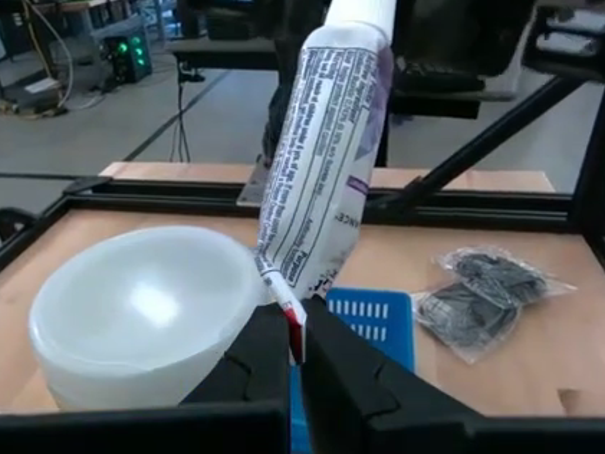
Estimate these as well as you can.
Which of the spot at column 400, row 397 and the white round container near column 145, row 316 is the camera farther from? The white round container near column 145, row 316
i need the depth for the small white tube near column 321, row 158 10.9 cm
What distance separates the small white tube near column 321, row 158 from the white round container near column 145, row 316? 11.5 cm
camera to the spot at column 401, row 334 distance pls 40.6 cm
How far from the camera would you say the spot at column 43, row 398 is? 40.1 cm
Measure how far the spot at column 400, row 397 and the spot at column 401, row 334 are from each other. 35.6 cm
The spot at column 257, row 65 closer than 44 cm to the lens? No
